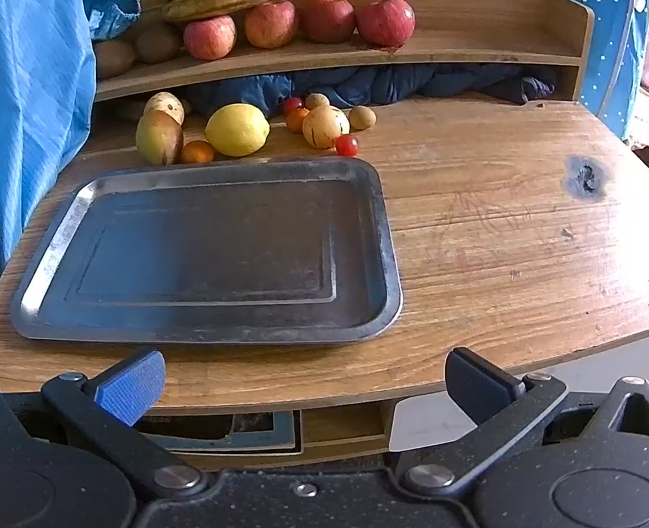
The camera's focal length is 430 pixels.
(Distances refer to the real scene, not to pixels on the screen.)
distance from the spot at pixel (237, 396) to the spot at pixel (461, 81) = 18.1 in.
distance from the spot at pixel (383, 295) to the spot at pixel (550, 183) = 9.0 in.
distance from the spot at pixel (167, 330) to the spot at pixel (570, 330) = 11.2 in.
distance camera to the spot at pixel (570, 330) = 10.8 in.
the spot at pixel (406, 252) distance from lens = 13.1 in.
